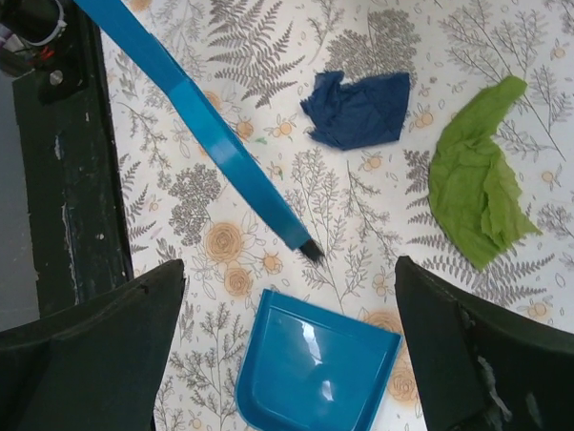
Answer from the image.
Seen from the camera, which is farther off, the point at (79, 341) or the point at (185, 262)? point at (185, 262)
Assess if the point at (317, 104) is at a larger distance from the camera than the point at (105, 41). No
What distance separates the point at (125, 359) from the camera in cm? Digits only. 9.7
What's the camera depth reading for the point at (96, 344) in cm? Digits only. 8.4
How much distance separates the camera from the point at (496, 289) in cm? Digits only. 29.7
